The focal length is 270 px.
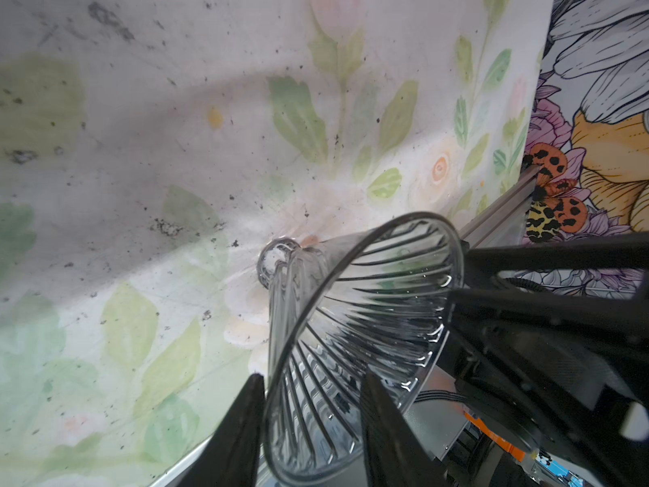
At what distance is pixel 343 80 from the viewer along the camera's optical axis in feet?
0.515

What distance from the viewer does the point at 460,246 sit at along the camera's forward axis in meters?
0.118

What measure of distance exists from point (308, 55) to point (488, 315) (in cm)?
13.7

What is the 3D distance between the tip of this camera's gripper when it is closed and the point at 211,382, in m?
0.101

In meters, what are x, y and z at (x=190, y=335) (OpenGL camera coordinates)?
(-0.073, -0.046, -0.147)

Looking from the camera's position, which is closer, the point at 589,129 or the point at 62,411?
the point at 62,411

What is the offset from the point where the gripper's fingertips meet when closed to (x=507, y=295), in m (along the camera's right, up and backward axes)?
(0.066, 0.032, 0.000)

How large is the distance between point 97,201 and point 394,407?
0.413 feet

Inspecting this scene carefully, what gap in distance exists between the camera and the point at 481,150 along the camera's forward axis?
29.4 centimetres

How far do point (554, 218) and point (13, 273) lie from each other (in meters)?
0.593

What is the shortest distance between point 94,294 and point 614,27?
1.754 feet

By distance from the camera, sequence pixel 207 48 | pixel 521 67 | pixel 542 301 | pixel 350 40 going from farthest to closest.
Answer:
pixel 521 67, pixel 350 40, pixel 207 48, pixel 542 301

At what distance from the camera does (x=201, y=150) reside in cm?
12.1

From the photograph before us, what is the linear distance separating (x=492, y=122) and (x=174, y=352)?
1.117ft

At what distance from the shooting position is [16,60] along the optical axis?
7.9 centimetres

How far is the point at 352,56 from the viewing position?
0.156m

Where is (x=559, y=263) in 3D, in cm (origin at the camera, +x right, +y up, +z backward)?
(9.5, -0.8, -11.6)

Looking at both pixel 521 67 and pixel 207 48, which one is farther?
pixel 521 67

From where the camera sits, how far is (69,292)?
0.107 metres

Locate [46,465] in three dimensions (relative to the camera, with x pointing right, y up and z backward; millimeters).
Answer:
(-127, -95, -123)

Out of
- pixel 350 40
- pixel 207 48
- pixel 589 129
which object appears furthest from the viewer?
pixel 589 129

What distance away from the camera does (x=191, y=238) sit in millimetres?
131

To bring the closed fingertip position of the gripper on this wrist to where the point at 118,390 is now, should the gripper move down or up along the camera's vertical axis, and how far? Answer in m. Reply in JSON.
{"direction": "down", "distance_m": 0.020}

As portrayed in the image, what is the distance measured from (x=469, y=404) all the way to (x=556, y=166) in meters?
0.375

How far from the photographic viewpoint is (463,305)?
0.102 meters

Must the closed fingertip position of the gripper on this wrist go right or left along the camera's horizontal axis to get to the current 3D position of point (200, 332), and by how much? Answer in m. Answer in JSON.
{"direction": "left", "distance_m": 0.065}

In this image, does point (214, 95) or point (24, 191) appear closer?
point (24, 191)
